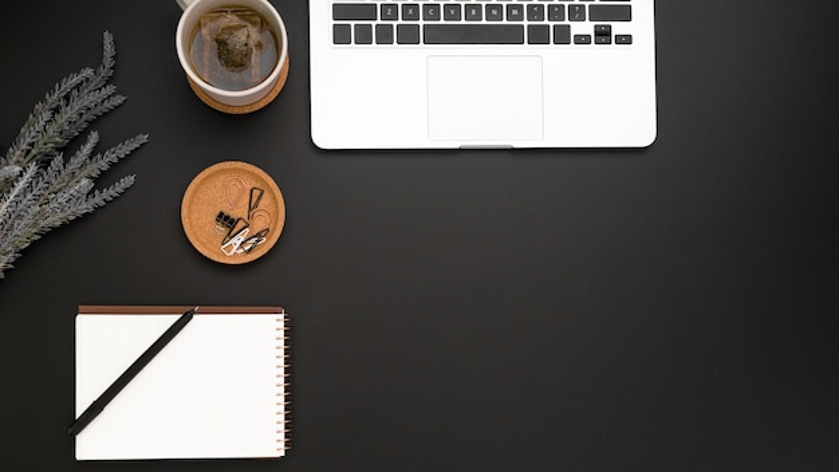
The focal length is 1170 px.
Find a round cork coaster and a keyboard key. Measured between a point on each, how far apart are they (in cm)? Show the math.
Round cork coaster: pixel (233, 212), depth ~ 109.1 cm
Keyboard key: pixel (473, 34), depth ~ 109.9 cm
Difference in the image plane ~ 28.0 cm
Depth difference = 109.9 - 109.1 = 0.8 cm
Total distance = sqrt(difference in the image plane**2 + depth difference**2) = sqrt(28.0**2 + 0.8**2) = 28.0 cm
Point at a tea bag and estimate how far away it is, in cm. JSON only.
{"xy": [232, 47], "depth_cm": 105.5}
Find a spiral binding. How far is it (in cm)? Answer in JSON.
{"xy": [283, 381], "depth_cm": 108.9}
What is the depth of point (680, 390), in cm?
112.1
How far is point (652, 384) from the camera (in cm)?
112.0
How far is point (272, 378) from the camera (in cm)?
108.9
